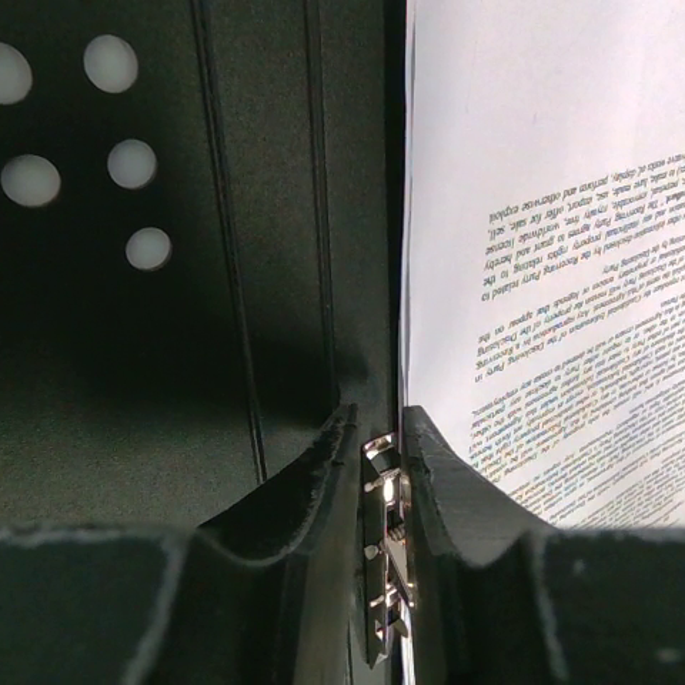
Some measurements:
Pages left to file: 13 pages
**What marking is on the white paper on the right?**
Lines of printed text

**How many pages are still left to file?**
There are 13 pages left to file.

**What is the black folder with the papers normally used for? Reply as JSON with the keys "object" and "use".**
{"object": "black folder", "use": "holding and organising papers"}

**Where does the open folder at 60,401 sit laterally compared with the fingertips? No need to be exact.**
left 6 centimeters

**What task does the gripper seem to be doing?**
Handling papers in a folder

